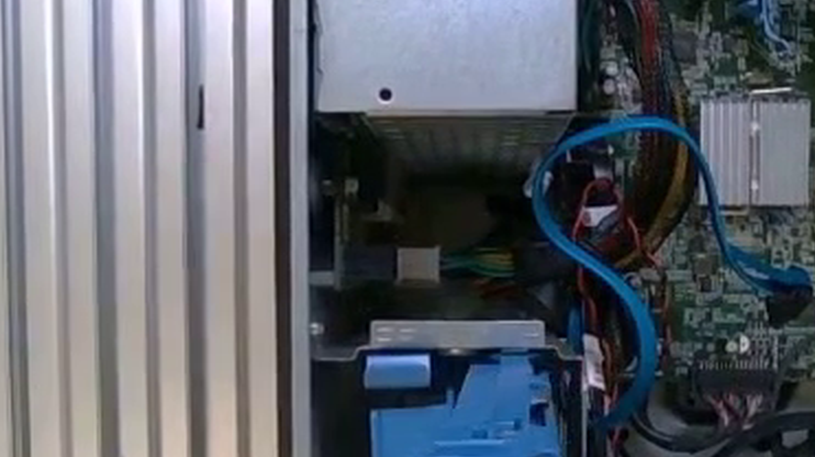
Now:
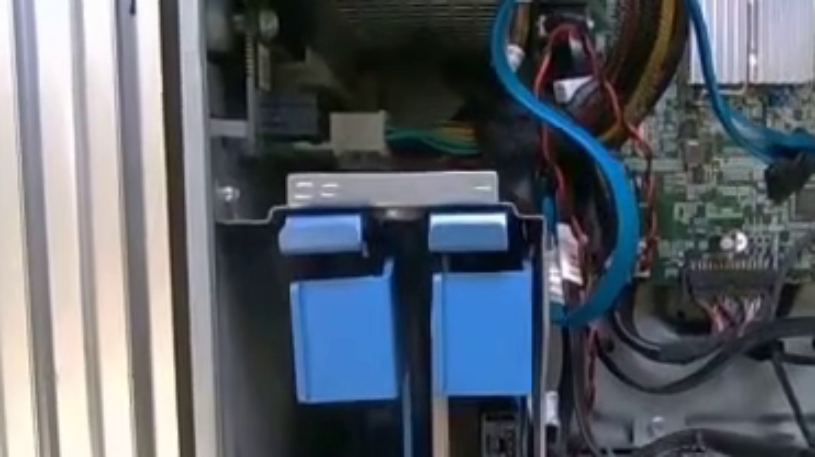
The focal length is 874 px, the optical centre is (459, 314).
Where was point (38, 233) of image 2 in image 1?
[110, 325]
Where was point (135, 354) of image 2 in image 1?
[194, 435]
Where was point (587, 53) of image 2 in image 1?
[610, 185]
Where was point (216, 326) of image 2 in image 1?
[310, 447]
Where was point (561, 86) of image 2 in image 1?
[587, 214]
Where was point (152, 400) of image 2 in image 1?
out of view
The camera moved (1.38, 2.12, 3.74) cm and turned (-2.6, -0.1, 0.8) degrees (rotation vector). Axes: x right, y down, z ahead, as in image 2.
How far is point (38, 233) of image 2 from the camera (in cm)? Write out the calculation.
In image 1: (110, 325)
Lens distortion: small
Without the rotation = (110, 325) rotated by (2.6, 0.1, -0.8) degrees = (112, 290)
Shift in x = 112 - 38 = 74 px
Pixels from centre = 112 - 459 = -347 px
Depth = (focal length * move right - pixels from centre * move ahead) / shift = (874 * 1.38 - (-347) * 3.74) / 74 = (1206.12 - (-1297.78)) / 74 = 2503.9 / 74 = 33.8 cm
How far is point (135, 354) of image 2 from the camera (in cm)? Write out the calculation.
In image 1: (194, 435)
Lens distortion: small
Without the rotation = (194, 435) rotated by (2.6, 0.1, -0.8) degrees = (198, 398)
Shift in x = 198 - 135 = 63 px
Pixels from centre = 198 - 459 = -261 px
Depth = (focal length * move right - pixels from centre * move ahead) / shift = (874 * 1.38 - (-261) * 3.74) / 63 = (1206.12 - (-976.14)) / 63 = 2182.26 / 63 = 34.6 cm
